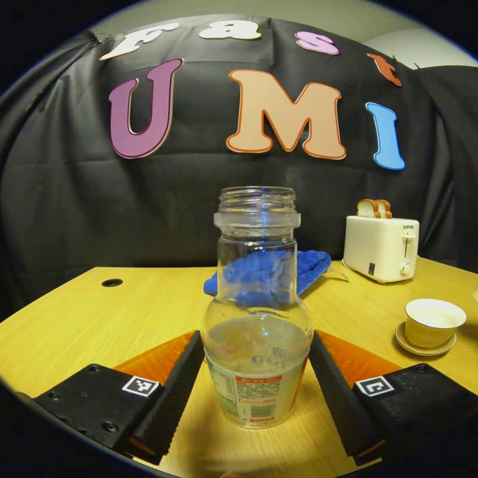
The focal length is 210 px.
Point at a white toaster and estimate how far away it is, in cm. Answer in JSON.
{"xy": [382, 239], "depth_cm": 38.9}
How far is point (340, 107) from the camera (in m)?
0.456
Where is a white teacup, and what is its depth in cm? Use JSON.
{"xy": [420, 332], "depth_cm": 15.7}
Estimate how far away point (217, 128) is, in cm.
43.0
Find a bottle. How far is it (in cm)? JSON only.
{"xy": [258, 330], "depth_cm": 9.0}
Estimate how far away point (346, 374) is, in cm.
7.9
